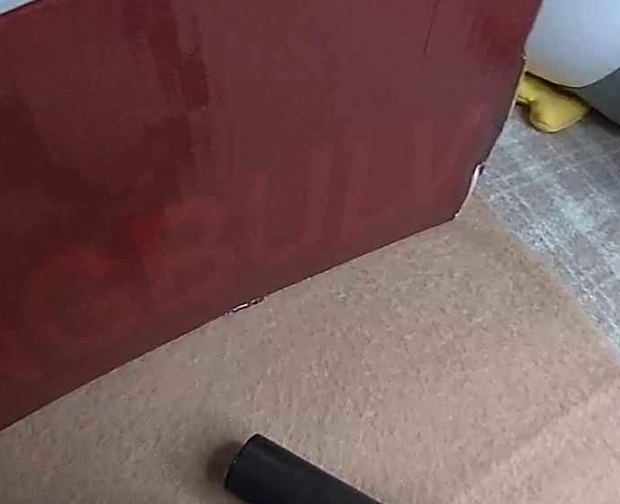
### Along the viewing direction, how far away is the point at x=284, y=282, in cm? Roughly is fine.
Its depth is about 16 cm.

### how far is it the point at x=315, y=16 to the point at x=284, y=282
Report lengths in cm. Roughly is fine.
About 8 cm apart.

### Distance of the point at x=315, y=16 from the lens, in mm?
I'd say 91 mm.

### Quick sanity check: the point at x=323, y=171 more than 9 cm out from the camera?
yes

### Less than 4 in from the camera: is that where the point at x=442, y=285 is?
no

